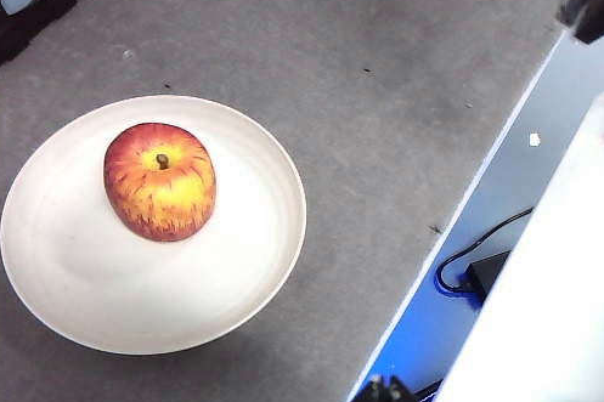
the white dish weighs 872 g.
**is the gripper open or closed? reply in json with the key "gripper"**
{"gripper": "open"}

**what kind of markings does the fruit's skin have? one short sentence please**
it has red streaks and speckles over a yellow base.

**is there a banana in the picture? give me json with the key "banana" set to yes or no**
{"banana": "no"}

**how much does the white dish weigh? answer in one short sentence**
the white dish weighs 872 g.

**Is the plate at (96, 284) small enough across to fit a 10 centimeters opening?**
No.

